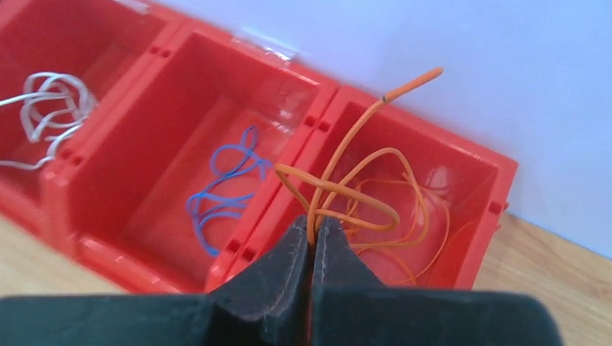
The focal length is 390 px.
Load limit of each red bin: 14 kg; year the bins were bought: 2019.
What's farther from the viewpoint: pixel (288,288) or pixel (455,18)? pixel (455,18)
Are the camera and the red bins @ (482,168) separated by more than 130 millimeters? yes
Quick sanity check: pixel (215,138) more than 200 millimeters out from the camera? yes
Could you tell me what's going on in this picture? A dark gripper is holding orange wire above a row of red bins on a table. The bins hold loose wires sorted by colour: white on the left, blue in the middle and orange on the right.
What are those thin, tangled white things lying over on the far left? White wires or cords
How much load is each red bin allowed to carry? 14 kg
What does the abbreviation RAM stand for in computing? Random access memory
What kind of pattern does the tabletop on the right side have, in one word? Woodgrain
